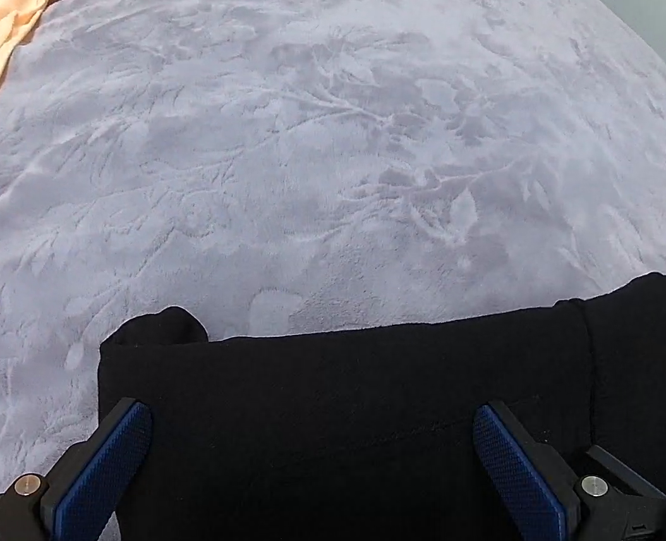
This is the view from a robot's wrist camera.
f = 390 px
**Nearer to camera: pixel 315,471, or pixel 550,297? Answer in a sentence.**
Between pixel 550,297 and pixel 315,471, the nearer to the camera turns out to be pixel 315,471.

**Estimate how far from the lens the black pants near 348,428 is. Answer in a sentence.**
Looking through the camera, the black pants near 348,428 is about 0.116 meters away.

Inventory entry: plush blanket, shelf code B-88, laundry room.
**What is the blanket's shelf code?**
Shelf code B-88

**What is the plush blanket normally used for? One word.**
Warmth

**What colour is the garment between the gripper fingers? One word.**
Black

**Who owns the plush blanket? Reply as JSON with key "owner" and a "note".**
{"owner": null, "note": "can't tell from the photo"}

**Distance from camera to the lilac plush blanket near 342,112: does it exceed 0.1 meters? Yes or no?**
Yes.

